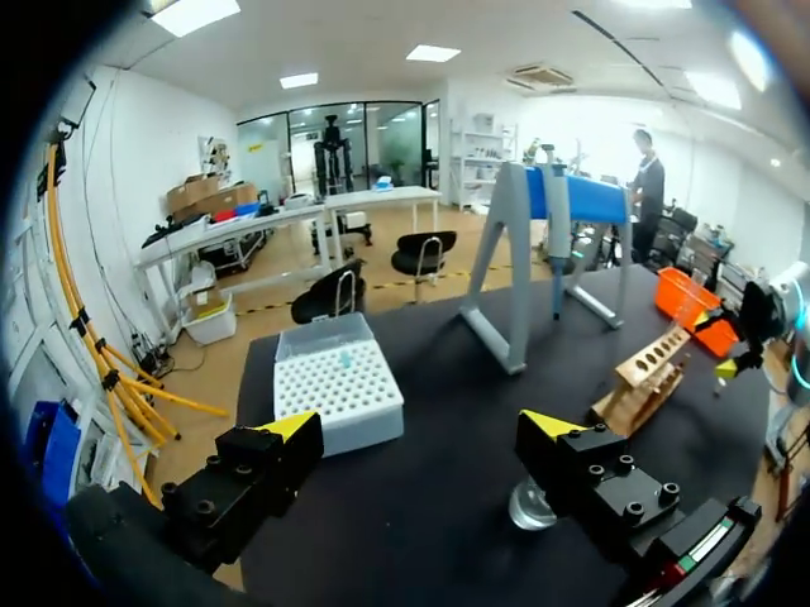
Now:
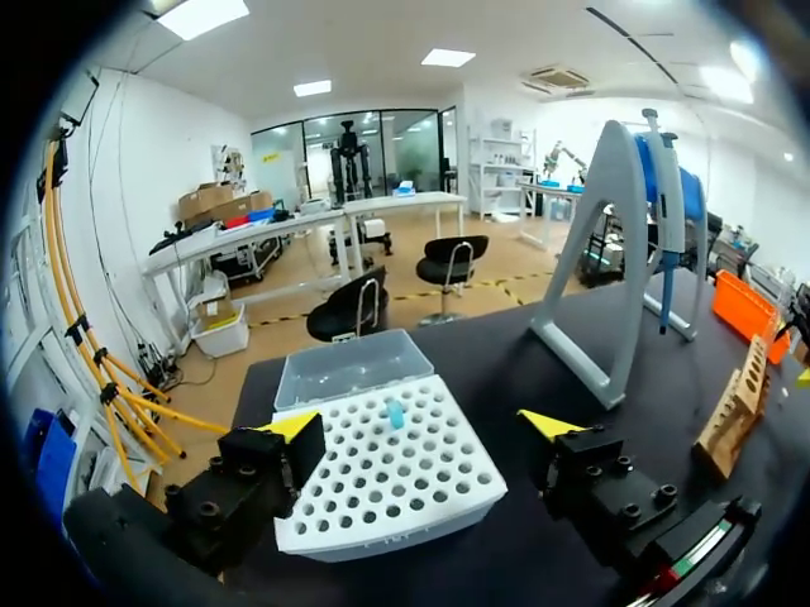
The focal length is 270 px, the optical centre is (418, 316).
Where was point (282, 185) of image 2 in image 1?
[267, 175]
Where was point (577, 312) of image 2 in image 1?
[501, 302]
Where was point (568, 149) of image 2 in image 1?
[546, 146]
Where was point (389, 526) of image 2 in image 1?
[336, 417]
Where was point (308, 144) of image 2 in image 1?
[292, 134]
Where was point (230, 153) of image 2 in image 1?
[217, 145]
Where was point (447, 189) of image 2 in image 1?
[428, 180]
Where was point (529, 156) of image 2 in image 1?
[510, 150]
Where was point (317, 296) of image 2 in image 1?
[300, 285]
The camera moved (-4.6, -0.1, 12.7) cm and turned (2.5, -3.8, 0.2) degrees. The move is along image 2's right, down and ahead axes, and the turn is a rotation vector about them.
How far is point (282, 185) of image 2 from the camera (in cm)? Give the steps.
Match in image 1: (267, 175)
Lens distortion: too large to triangulate
Depth by eye ≈ 454.2 cm
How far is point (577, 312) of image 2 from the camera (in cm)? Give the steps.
Match in image 1: (501, 302)
Lens distortion: too large to triangulate
Depth by eye ≈ 37.8 cm
